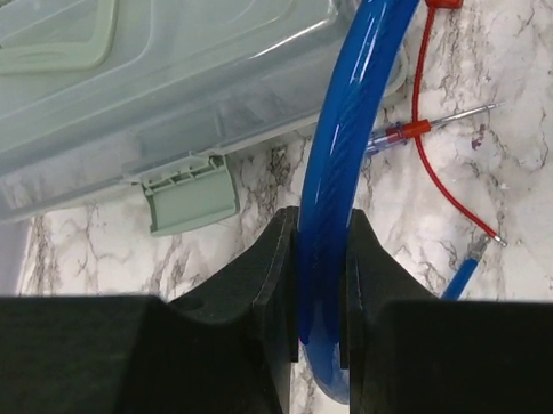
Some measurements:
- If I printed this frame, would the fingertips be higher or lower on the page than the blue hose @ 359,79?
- The fingertips are lower in the frame.
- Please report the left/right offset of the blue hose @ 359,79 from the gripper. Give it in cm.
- The left-right offset of the blue hose @ 359,79 with respect to the end effector is 1.0 cm to the right.
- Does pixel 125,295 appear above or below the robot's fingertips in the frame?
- In the frame, pixel 125,295 is below the robot's fingertips.
